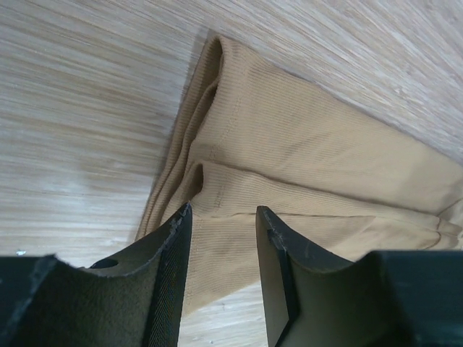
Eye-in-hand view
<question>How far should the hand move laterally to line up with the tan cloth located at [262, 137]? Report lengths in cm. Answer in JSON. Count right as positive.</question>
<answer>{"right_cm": 2.3}</answer>
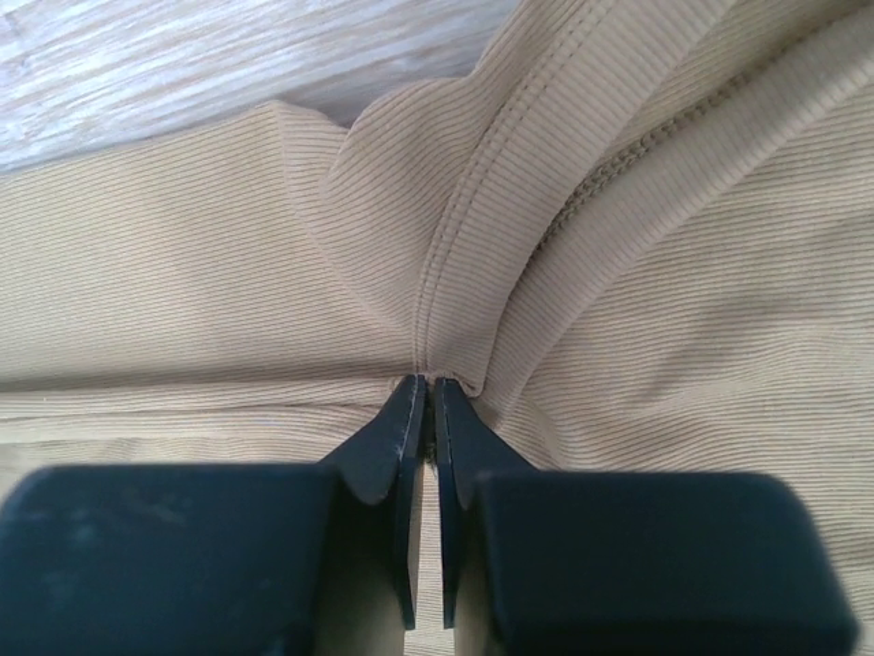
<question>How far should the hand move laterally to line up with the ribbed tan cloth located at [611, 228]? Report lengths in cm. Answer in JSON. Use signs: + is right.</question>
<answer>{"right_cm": 4.4}</answer>
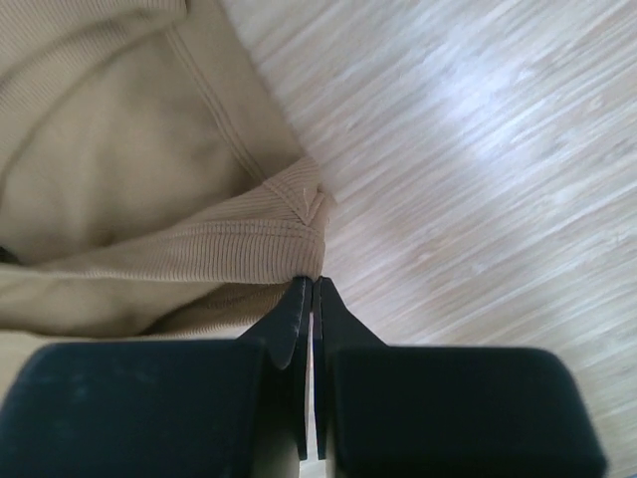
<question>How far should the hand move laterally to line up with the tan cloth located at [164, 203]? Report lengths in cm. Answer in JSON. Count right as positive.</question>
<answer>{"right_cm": -6.8}</answer>
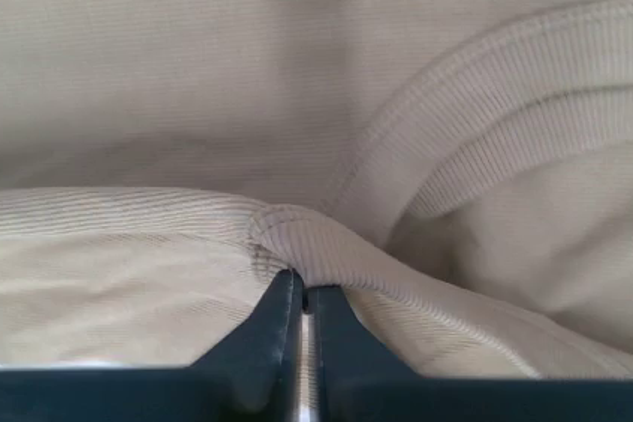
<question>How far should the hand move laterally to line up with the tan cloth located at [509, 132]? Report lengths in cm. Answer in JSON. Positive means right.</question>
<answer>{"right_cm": 6.1}</answer>
